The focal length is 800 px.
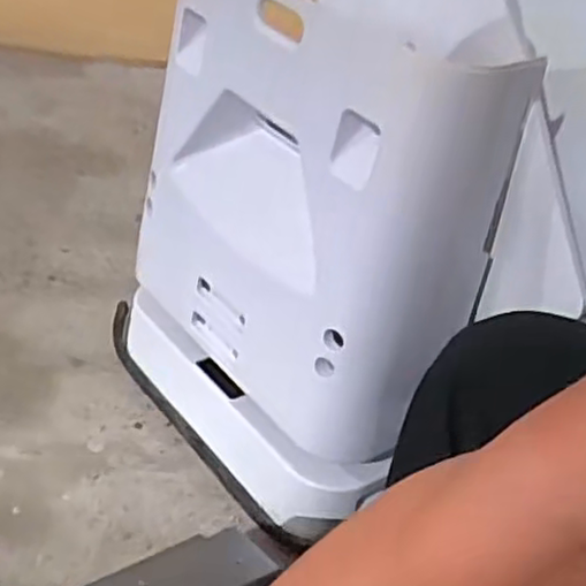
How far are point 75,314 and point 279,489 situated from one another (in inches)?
20.86

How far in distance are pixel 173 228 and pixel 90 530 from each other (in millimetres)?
372

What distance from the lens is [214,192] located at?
0.89 metres

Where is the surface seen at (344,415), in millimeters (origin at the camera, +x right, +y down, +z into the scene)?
(52, 128, 820)

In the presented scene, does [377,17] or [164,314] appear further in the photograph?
[164,314]

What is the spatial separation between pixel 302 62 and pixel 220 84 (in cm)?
11.9

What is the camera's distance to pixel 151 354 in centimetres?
106.4

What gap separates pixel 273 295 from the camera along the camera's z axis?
81.7 centimetres

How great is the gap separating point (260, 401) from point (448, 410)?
15.71 inches

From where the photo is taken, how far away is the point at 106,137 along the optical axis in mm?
1821

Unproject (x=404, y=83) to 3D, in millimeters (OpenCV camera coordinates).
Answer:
(86, -162, 668)

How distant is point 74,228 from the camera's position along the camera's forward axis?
146.6 centimetres

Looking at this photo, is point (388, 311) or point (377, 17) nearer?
point (377, 17)

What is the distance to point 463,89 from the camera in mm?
656

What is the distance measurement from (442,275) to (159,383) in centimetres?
45.3

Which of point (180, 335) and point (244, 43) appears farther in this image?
point (180, 335)

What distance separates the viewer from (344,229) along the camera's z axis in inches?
28.81

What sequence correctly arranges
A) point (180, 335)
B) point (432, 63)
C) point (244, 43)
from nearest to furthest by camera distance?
point (432, 63)
point (244, 43)
point (180, 335)

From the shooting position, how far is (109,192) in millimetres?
1551

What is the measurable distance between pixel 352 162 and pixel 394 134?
4.5 cm

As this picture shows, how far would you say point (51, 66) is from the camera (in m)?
2.14

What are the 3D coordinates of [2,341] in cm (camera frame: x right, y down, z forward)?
(-43.7, 7.4, 116.7)

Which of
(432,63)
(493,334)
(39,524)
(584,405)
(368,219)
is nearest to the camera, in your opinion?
(584,405)
